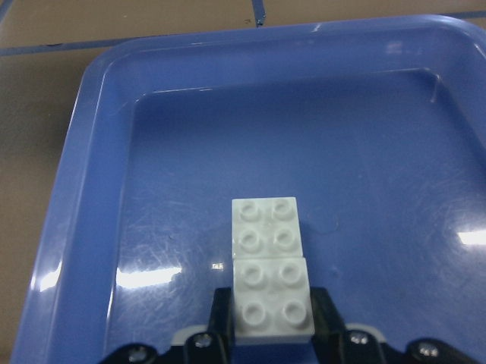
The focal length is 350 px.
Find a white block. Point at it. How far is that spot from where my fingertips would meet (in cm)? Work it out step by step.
Where the fingertips would meet: at (270, 309), depth ≈ 16.0 cm
White block: at (266, 231), depth ≈ 16.7 cm
Forward = object depth − fingertip depth = 16.7 − 16.0 = 0.7 cm
Right of the fingertips ≈ -0.2 cm
Down from the fingertips ≈ -3.4 cm
Total distance = √(forward² + right² + down²) = √(0.7² + (-0.2)² + (-3.4)²) = 3.5 cm
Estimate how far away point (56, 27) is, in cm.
31.4
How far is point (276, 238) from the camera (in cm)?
16.2
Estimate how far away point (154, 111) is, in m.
0.245
